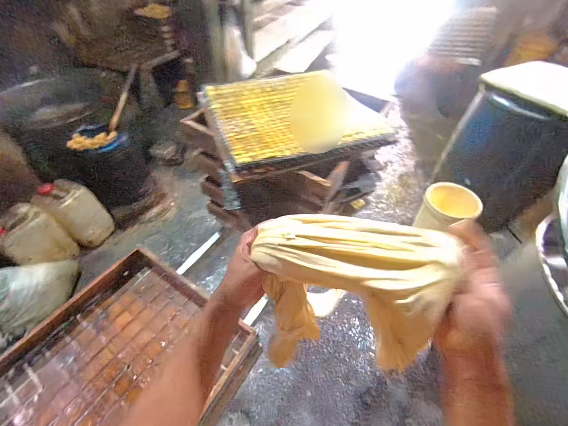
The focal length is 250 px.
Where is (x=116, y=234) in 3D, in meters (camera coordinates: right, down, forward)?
(-1.218, 0.153, 1.832)

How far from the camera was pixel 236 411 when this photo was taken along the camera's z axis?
116.8 centimetres

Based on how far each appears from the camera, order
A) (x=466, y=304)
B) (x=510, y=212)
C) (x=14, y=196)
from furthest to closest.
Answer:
(x=510, y=212) → (x=14, y=196) → (x=466, y=304)

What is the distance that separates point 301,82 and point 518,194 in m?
1.653

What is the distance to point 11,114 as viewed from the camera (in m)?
1.502

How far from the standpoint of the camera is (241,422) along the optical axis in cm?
114.1

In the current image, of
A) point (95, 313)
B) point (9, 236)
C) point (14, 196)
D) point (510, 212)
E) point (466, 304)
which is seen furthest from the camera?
point (510, 212)

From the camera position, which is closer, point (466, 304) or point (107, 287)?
point (466, 304)

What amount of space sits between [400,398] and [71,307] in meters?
1.395

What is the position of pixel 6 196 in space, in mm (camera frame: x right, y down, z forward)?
(-1652, -100, 1498)

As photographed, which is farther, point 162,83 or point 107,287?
point 162,83

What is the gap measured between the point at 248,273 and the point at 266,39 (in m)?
1.980

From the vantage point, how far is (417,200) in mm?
2127

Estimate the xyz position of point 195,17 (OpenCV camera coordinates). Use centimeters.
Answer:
(-49.5, -109.2, 140.5)

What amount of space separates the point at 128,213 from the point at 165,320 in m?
1.344

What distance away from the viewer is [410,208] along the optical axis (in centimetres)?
210.4

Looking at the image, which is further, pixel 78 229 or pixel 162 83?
pixel 162 83

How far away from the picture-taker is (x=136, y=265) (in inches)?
36.59

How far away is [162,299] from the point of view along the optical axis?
85.3 cm

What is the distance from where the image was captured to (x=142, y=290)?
0.884m

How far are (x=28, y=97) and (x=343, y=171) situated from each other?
2.063 m

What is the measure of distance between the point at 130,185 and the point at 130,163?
0.543 feet

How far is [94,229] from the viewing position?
1710 mm
